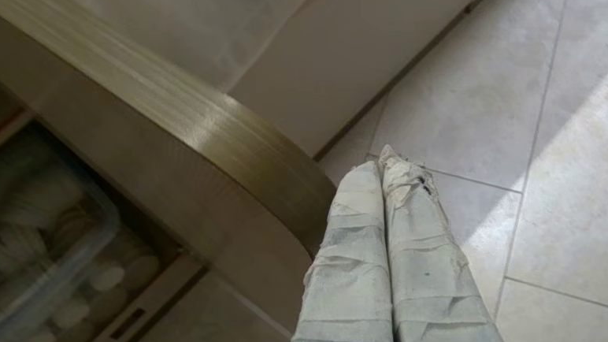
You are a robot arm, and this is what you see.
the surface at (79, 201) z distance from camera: 34.3 in
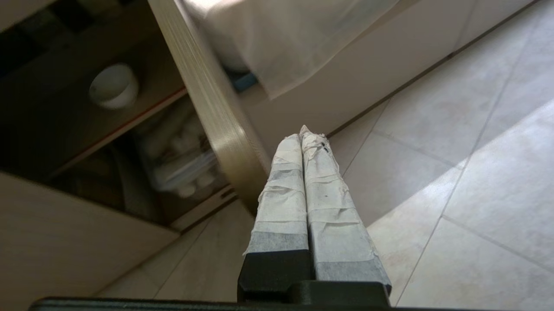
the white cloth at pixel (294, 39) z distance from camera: 25.8 in
